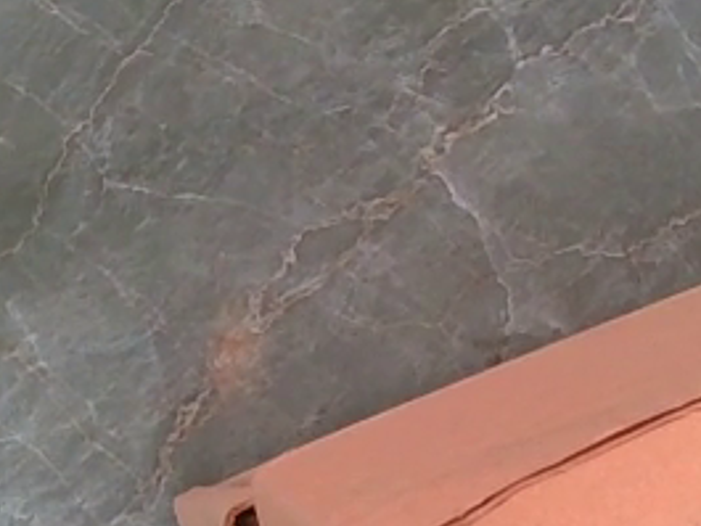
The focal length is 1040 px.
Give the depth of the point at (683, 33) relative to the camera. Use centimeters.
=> Roughly 25.6 cm.
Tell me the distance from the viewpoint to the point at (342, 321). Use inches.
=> Roughly 8.8 in.
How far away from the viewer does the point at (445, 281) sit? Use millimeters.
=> Roughly 231 mm.
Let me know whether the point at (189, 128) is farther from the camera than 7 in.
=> Yes.
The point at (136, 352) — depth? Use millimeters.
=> Roughly 214 mm.
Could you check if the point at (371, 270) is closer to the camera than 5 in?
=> No.
